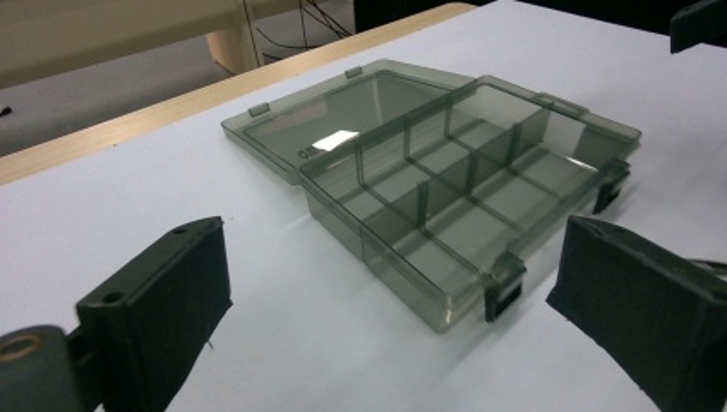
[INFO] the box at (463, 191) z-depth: 0.27 metres
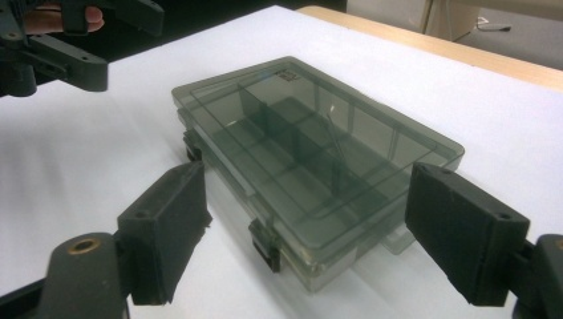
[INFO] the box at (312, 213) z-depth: 0.22 metres
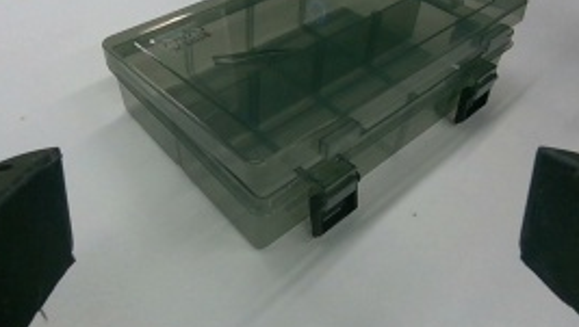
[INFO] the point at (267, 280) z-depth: 0.21 metres
